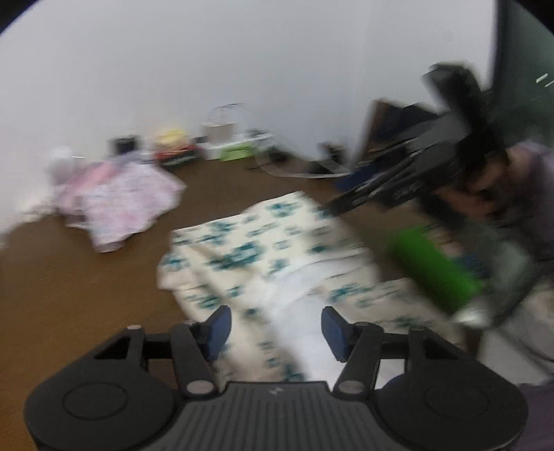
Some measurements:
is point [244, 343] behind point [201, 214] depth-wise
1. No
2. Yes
1
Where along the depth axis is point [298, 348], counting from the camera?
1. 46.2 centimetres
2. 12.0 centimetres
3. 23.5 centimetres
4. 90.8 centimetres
3
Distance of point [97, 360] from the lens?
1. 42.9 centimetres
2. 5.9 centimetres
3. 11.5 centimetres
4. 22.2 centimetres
2
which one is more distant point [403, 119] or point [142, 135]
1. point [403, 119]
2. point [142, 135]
1
